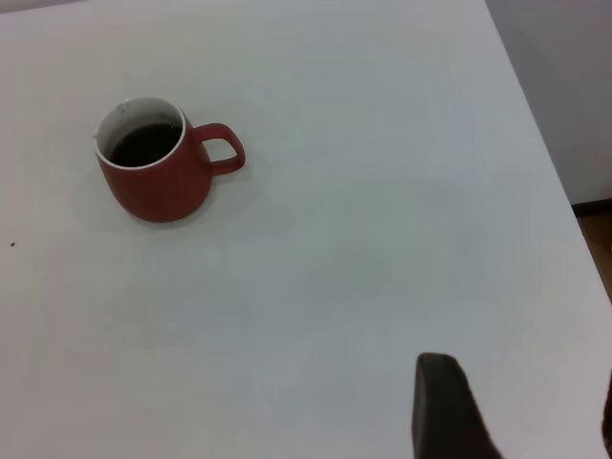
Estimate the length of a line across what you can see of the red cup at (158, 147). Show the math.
Actual size ≈ 10.7 cm
Edge pixels: (118, 105), (205, 198)
Apparent size = √((205 - 118)² + (198 - 105)²) = 127 px
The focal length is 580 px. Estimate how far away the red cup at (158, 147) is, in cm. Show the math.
Depth = focal length · actual size / apparent size = 580 · 10.7 / 127 = 48.9 cm
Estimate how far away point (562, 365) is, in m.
0.422
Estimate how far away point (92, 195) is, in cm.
50.8
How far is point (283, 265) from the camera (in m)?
0.469
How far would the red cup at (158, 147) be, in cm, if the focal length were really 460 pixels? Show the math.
Depth = focal length · actual size / apparent size = 460 · 10.7 / 127 = 38.8 cm
